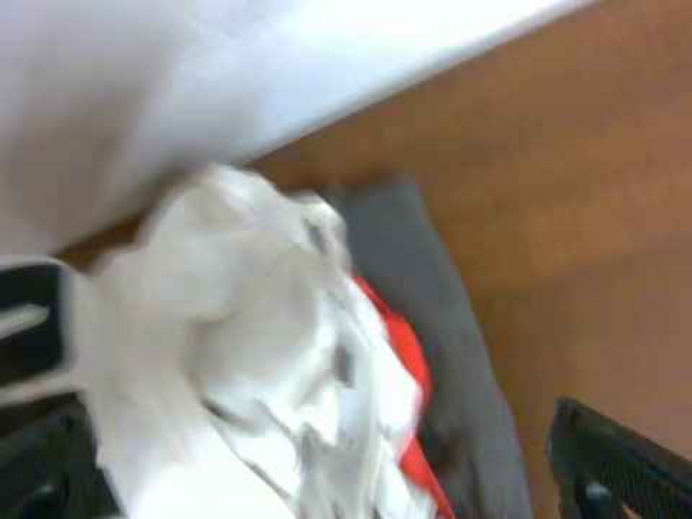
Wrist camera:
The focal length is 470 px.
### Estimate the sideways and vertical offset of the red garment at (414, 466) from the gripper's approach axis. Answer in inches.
right: 1.6 in; down: 4.1 in

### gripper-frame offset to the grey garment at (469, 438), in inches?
right: 2.8 in; down: 4.0 in; forward: 3.6 in

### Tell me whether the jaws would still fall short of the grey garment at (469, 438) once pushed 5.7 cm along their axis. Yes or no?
yes

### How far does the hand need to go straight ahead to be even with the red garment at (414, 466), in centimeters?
roughly 7.8 cm

